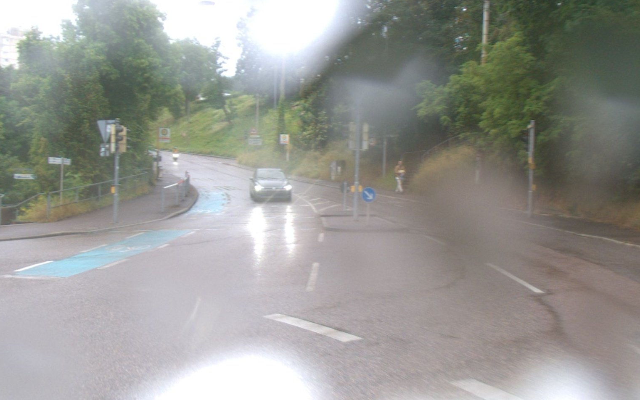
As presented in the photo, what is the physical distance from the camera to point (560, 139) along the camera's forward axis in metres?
25.4

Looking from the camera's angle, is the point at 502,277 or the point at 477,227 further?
the point at 477,227

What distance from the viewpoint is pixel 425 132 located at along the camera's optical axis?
46558 millimetres

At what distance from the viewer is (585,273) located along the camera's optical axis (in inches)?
444

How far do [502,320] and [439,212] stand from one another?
18.8 m

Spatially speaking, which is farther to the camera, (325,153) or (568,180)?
(325,153)

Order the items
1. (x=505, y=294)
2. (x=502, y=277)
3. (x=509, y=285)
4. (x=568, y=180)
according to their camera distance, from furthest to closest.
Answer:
(x=568, y=180) → (x=502, y=277) → (x=509, y=285) → (x=505, y=294)

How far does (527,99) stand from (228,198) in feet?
45.7

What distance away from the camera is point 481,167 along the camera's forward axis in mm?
32769

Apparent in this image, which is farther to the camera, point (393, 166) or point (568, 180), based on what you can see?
point (393, 166)

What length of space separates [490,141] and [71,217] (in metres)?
18.2

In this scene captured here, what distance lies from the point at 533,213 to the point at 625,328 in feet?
58.1

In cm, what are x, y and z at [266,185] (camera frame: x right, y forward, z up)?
(-248, 3136, 67)

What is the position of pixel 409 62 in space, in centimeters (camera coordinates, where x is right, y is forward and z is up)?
(557, 4195, 812)

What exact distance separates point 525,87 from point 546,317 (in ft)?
60.6

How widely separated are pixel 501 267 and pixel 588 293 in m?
2.50

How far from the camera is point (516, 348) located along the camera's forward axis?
6.47 meters

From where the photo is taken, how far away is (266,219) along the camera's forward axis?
2239 cm

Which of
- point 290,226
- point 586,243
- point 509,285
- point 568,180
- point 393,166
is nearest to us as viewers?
point 509,285

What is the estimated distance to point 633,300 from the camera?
8919 mm

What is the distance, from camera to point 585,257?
13477 mm

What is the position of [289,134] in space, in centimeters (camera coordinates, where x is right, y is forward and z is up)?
(-306, 6894, 638)

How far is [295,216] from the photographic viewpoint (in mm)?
23514
